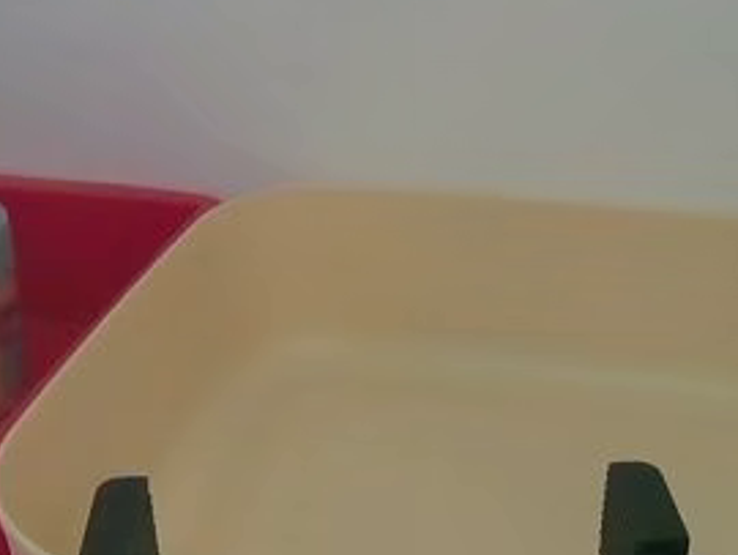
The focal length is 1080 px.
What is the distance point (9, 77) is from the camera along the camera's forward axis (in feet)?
1.585

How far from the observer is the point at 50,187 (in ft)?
1.552

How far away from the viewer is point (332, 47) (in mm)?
440

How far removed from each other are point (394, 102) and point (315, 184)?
5.4 centimetres

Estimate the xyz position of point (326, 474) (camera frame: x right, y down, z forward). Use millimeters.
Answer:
(-16, 72, 396)

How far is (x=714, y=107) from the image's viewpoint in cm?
41.3

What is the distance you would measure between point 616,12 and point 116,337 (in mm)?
220

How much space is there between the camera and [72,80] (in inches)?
18.73

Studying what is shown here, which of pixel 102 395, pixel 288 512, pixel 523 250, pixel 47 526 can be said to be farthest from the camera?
pixel 523 250

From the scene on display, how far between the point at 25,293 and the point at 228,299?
11.1 cm

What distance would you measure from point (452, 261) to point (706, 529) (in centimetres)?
14.6

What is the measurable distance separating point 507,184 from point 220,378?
0.142m

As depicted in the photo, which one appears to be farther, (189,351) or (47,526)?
(189,351)

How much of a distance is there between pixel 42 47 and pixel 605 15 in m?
0.243

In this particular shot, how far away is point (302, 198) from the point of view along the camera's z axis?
448 mm

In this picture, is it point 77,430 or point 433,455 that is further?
point 433,455

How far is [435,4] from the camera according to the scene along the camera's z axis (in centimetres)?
42.1

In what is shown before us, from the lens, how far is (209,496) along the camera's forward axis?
0.381 meters

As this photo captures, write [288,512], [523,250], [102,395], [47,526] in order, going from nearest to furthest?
[47,526] < [102,395] < [288,512] < [523,250]

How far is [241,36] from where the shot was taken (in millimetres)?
447

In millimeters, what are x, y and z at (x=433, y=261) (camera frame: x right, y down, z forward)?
(26, -7, 450)

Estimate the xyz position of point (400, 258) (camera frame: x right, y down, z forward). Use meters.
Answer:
(0.013, -0.008, 0.451)
